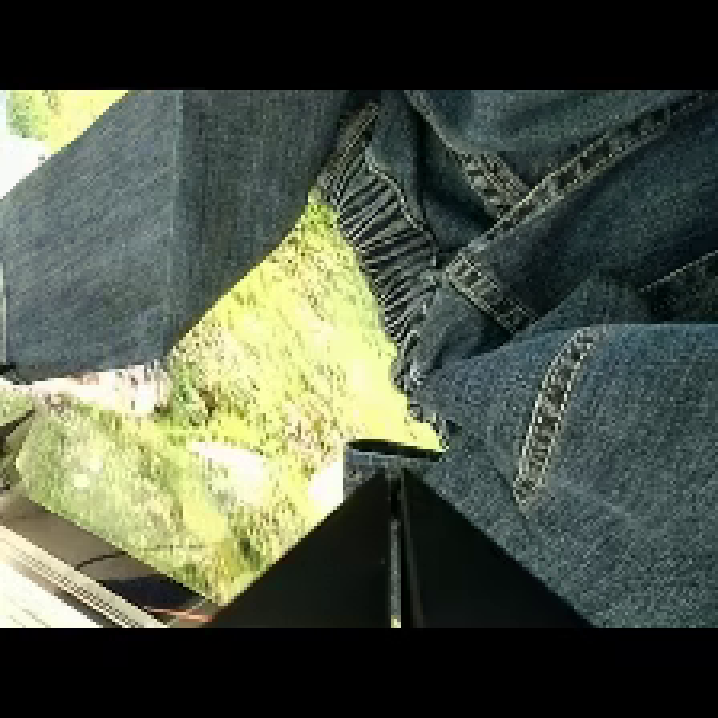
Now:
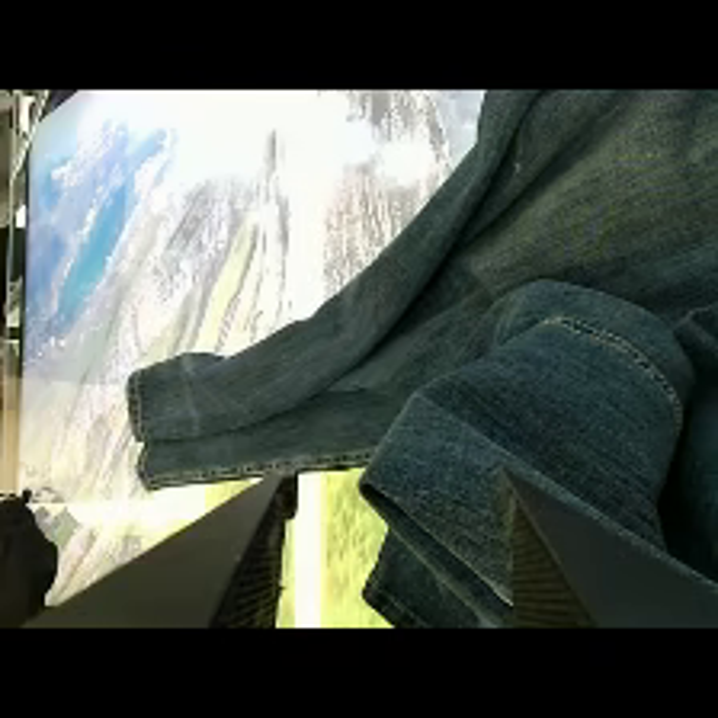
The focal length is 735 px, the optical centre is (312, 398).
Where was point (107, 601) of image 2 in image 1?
on the gripper
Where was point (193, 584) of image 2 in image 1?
on the gripper
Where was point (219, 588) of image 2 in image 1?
on the gripper
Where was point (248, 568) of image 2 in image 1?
on the gripper
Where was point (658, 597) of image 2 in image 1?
on the gripper
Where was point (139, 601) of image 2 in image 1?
on the gripper
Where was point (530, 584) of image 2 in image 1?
on the gripper
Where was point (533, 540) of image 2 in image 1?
on the gripper
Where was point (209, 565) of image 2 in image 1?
on the gripper
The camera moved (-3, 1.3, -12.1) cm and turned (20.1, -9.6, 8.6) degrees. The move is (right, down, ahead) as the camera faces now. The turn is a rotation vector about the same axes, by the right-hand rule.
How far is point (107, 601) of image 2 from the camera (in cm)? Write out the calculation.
Same point in image 1: it moves with the camera, so can't triangulate
Estimated depth ≈ 10.5 cm
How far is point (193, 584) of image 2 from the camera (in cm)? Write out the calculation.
Same point in image 1: it moves with the camera, so can't triangulate
Estimated depth ≈ 11.0 cm
